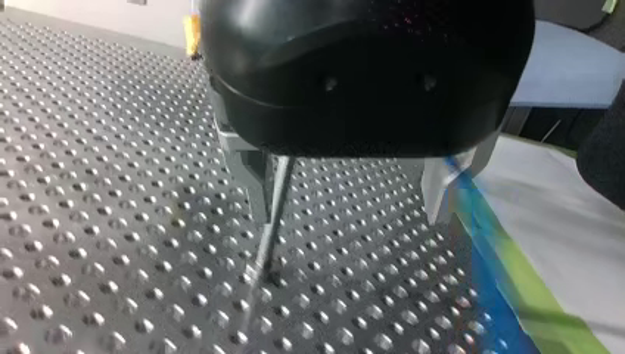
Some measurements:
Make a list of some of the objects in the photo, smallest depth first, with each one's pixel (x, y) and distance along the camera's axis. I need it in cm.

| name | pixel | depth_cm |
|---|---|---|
| gray metal rod | [283, 174] | 21.4 |
| blue tape | [504, 332] | 25.2 |
| green tape | [553, 331] | 26.5 |
| white paper sheet | [572, 236] | 41.9 |

